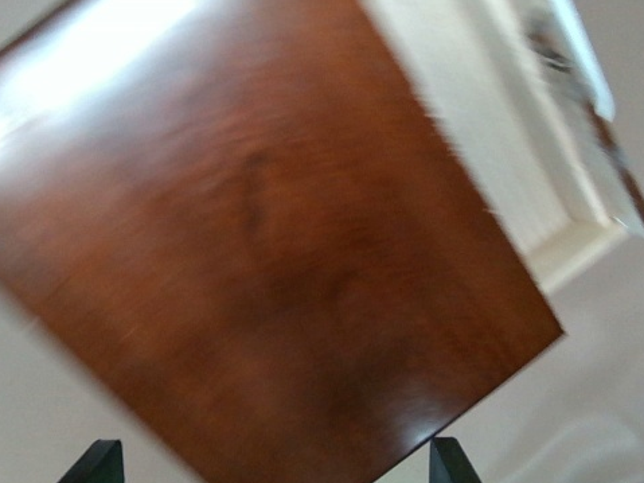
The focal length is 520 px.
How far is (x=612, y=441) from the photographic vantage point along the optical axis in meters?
0.67

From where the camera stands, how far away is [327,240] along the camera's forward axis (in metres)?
0.31

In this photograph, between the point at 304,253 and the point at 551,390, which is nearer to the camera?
the point at 304,253

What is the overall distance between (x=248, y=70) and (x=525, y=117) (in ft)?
1.21

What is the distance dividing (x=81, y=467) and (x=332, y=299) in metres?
0.20

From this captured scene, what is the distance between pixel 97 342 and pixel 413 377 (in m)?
0.20

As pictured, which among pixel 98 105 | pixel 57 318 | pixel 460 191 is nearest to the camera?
pixel 98 105

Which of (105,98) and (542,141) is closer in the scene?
(105,98)

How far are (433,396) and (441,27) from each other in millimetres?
348

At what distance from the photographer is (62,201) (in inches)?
10.83

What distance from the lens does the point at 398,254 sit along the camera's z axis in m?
0.32

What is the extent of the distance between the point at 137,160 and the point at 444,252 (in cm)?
18.9

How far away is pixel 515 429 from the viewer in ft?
2.09

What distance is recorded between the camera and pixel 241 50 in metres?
0.28

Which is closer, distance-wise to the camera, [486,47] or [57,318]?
[57,318]

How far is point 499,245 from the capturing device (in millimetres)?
336

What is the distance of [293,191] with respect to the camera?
299 millimetres

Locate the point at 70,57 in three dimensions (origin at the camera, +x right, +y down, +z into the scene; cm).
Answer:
(-12.6, -9.2, 26.1)

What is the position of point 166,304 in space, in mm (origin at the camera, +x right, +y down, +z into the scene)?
(-90, 37, 299)

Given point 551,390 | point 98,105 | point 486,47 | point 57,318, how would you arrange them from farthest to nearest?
point 551,390 → point 486,47 → point 57,318 → point 98,105

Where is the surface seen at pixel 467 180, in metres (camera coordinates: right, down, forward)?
(0.088, -0.037, 0.321)

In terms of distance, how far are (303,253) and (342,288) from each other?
3.4cm

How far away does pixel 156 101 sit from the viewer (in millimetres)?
273
